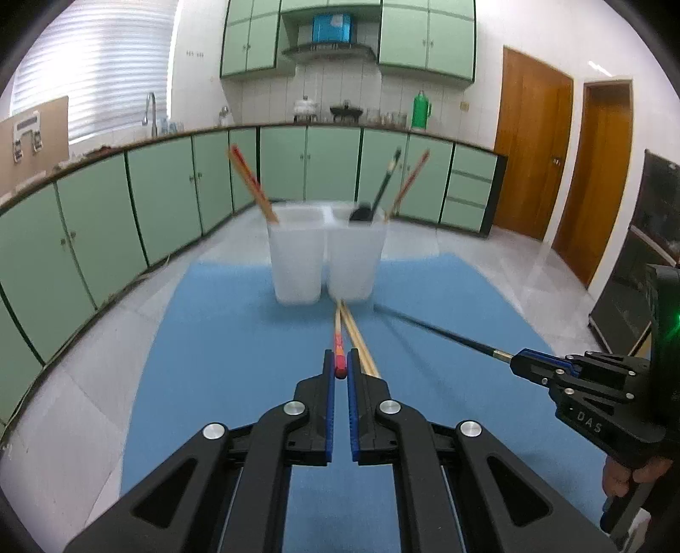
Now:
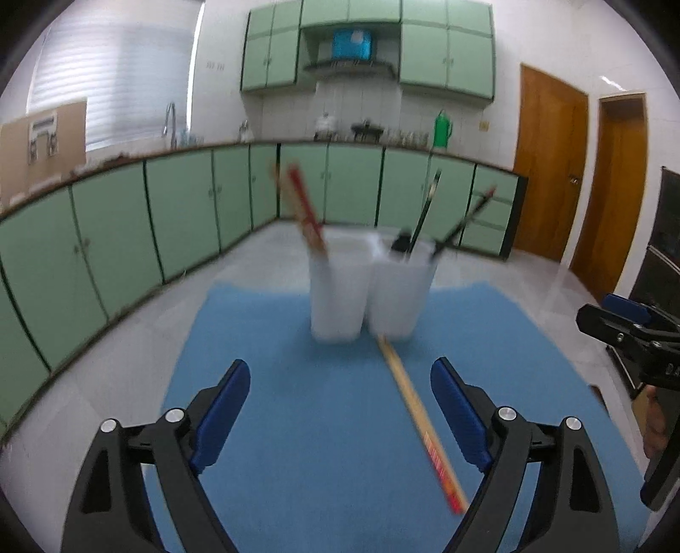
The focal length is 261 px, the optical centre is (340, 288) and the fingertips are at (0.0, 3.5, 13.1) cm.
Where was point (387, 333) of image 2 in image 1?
[344, 295]
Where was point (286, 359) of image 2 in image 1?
[250, 322]
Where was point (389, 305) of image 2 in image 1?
[343, 268]
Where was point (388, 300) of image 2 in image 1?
[342, 263]
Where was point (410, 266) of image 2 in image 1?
[358, 230]
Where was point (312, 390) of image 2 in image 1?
[272, 346]
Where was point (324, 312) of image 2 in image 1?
[282, 276]
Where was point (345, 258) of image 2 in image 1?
[298, 225]
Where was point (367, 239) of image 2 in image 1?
[321, 209]
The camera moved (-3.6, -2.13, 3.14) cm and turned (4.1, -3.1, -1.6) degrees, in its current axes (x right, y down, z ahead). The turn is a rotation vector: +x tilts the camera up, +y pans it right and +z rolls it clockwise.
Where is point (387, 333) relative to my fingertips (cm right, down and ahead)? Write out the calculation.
Same point in image 1: (344, 295)
Lens distortion: small
Corrected for the turn = (344, 295) rotated by (-4.1, 3.1, 1.6) degrees = (358, 314)
Disparity in x = 358 − 387 = -29 px
Pixels from centre = 358 − 340 = 18 px
Depth = (focal length × move right − pixels from centre × move ahead) ÷ disparity = (261 × (-3.6) − 18 × 3.14) ÷ (-29) = (-939.6 − 56.52) ÷ (-29) = -996.12 ÷ (-29) = 34.3 cm
Right of the camera ≈ 6.3 cm
Down from the camera ≈ 6.0 cm
Offset = (right, down, depth) − fingertips = (6.3, 6.0, 34.3) − (0.0, 3.5, 13.1) = (6.3, 2.5, 21.2) cm
Between the fingers? no
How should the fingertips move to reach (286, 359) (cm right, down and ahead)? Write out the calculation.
Same point in image 1: (250, 322)
Lens distortion: small
Corrected for the turn = (250, 322) rotated by (-4.1, 3.1, 1.6) degrees = (263, 338)
Disparity in x = 263 − 286 = -23 px
Pixels from centre = 263 − 340 = -77 px
Depth = (focal length × move right − pixels from centre × move ahead) ÷ disparity = (261 × (-3.6) − (-77) × 3.14) ÷ (-23) = (-939.6 − (-241.78)) ÷ (-23) = -697.82 ÷ (-23) = 30.3 cm
Right of the camera ≈ -6.5 cm
Down from the camera ≈ 8.5 cm
Offset = (right, down, depth) − fingertips = (-6.5, 8.5, 30.3) − (0.0, 3.5, 13.1) = (-6.5, 5.0, 17.2) cm
Between the fingers? no
